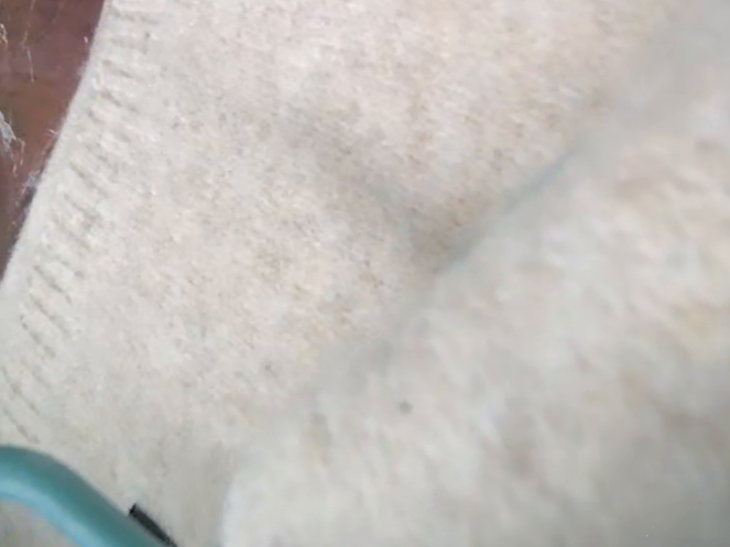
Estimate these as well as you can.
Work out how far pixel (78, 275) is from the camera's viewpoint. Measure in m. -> 0.213 metres.
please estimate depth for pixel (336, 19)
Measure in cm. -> 16.2 centimetres from the camera.
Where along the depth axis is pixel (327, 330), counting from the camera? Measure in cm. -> Roughly 16.1 centimetres.
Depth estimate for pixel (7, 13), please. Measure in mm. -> Around 308 millimetres.
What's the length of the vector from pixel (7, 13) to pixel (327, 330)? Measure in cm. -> approx 24.4 centimetres
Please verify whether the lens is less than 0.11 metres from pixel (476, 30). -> nope
